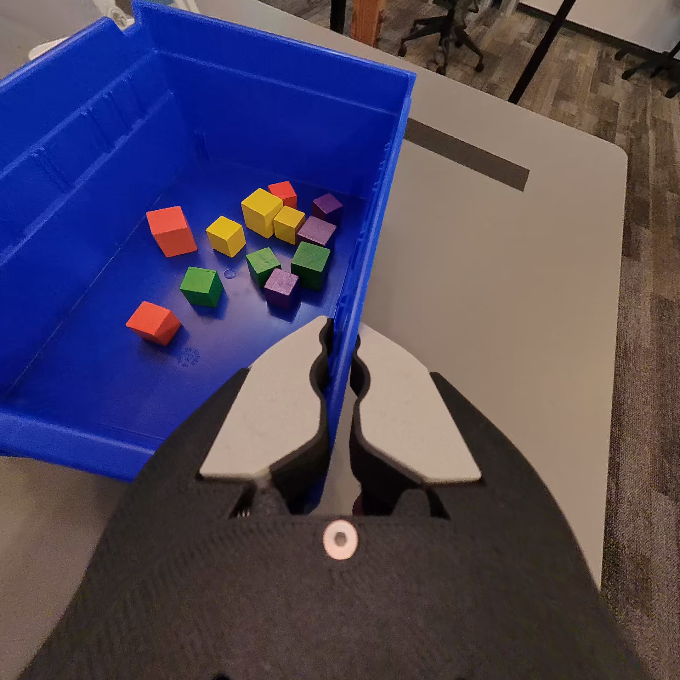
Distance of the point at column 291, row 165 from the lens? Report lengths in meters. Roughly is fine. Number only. 0.28
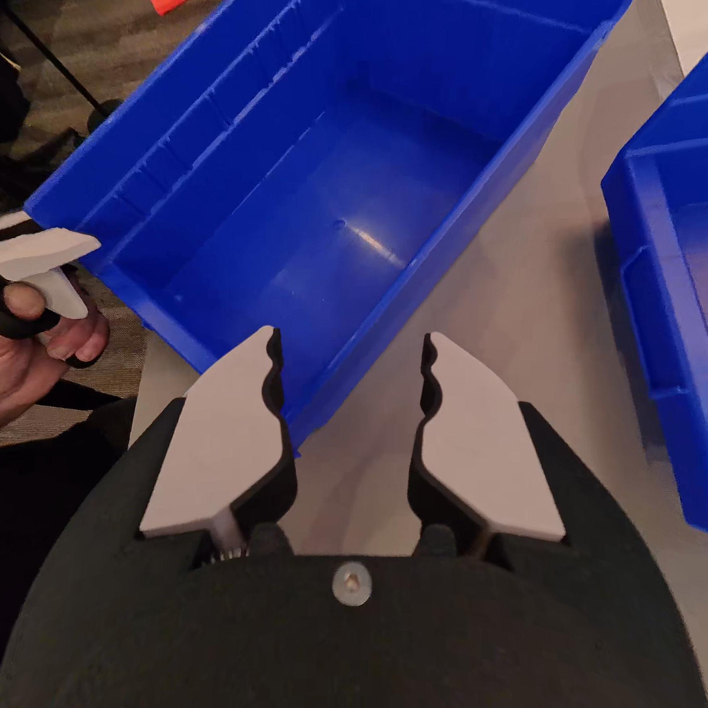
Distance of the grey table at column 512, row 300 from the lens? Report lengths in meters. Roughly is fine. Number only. 0.23
